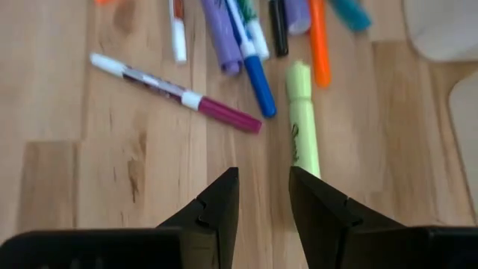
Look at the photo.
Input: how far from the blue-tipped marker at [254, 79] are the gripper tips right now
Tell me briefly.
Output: I'd put it at 9.0 centimetres.
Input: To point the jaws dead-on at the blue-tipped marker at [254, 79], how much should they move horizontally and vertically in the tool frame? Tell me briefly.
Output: You'd move 0.3 centimetres to the left and 3.1 centimetres up.
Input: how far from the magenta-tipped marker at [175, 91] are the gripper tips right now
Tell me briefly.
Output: I'd put it at 10.1 centimetres.
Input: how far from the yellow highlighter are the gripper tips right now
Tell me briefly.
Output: I'd put it at 6.8 centimetres.
